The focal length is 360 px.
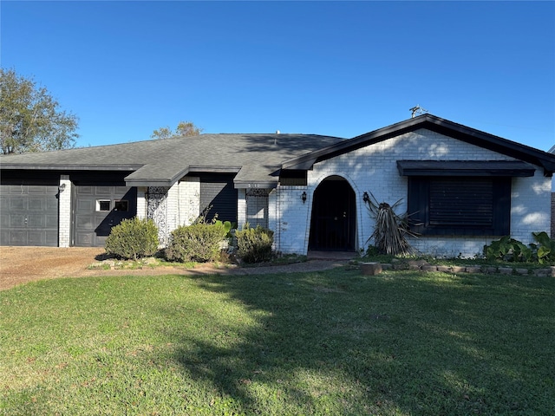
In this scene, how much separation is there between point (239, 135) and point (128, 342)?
13.9m

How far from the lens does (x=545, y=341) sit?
438 centimetres

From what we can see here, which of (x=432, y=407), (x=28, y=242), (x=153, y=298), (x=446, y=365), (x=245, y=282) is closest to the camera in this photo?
(x=432, y=407)

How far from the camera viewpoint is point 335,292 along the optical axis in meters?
6.75

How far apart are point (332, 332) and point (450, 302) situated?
266cm

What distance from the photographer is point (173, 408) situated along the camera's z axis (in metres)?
2.91

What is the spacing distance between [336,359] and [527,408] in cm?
168

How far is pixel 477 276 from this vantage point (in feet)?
26.4

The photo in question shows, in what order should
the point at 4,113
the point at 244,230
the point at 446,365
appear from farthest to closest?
the point at 4,113 → the point at 244,230 → the point at 446,365

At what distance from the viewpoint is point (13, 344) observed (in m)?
4.17

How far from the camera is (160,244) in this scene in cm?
1171

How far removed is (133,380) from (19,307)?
3.60m

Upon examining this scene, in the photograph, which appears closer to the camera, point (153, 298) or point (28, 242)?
point (153, 298)

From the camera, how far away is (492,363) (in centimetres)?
375

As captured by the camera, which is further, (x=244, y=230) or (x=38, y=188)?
(x=38, y=188)

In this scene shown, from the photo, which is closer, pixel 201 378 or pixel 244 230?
pixel 201 378

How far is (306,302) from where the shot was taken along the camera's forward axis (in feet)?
19.8

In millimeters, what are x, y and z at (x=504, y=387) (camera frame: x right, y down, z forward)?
(2069, 1642, 3268)

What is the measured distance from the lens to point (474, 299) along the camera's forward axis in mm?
6238

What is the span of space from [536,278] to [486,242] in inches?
113

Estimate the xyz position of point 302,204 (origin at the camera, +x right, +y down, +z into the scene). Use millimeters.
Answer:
(771, -122, 11180)

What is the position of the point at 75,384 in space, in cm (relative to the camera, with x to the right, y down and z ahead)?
(-184, 161, 328)

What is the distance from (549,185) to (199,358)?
1124 centimetres
